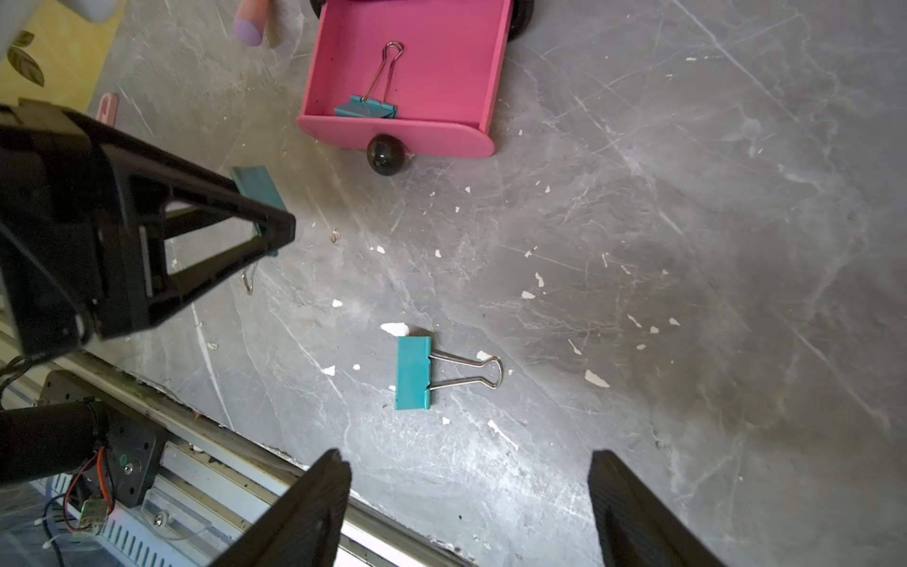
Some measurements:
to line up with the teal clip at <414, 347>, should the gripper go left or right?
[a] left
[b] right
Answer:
a
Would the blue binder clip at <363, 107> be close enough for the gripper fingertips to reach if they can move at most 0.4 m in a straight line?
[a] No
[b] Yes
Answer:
b
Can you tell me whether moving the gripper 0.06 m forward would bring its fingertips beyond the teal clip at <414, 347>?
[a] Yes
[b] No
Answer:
b
